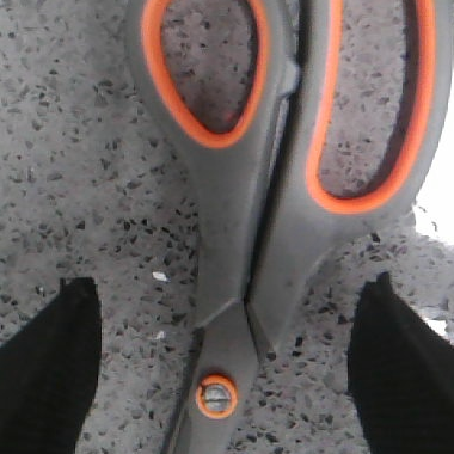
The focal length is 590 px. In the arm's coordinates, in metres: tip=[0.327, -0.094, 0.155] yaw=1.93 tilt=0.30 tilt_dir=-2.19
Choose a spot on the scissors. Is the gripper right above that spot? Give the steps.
Scissors: at (271, 221)
Going straight down, the gripper lands at: (245, 276)
Gap right in the picture ≈ 0.005 m
Gap up in the picture ≈ 0.014 m
Picture right, in the arm's axes = (cos(yaw), sin(yaw)) = (cos(1.93), sin(1.93)) = (-0.352, 0.936)
Picture up, in the arm's axes = (-sin(yaw), cos(yaw)) = (-0.936, -0.352)
Move = gap right × picture right + gap up × picture up = 0.005 × (-0.352, 0.936) + 0.014 × (-0.936, -0.352) = (-0.015, 0.000) m
Goal = tip + move = (0.327, -0.094) + (-0.015, 0.000) = (0.312, -0.094) m
Length of the move = √((-0.015)² + 0.000²) = 0.015 m
Lined up (within 0.02 m)? 0.015 < 0.02, so yes
